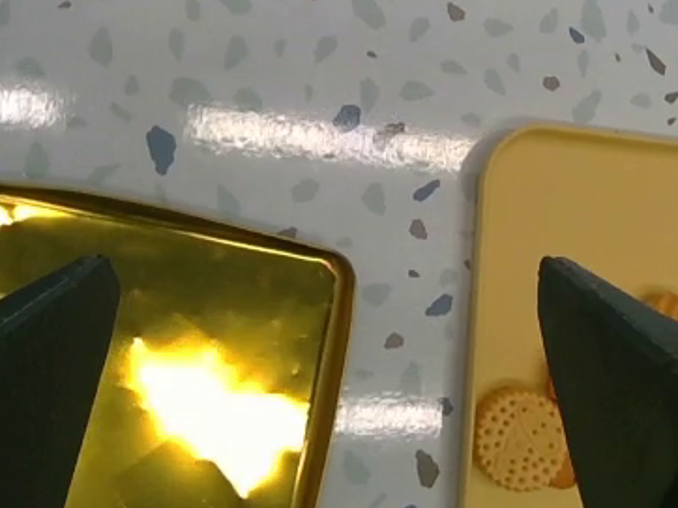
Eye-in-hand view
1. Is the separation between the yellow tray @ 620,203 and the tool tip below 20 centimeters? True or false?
False.
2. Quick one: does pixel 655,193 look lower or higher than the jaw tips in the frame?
Higher.
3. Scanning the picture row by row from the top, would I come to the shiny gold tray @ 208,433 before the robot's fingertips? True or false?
False.
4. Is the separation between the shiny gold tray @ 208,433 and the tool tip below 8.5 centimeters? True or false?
False.
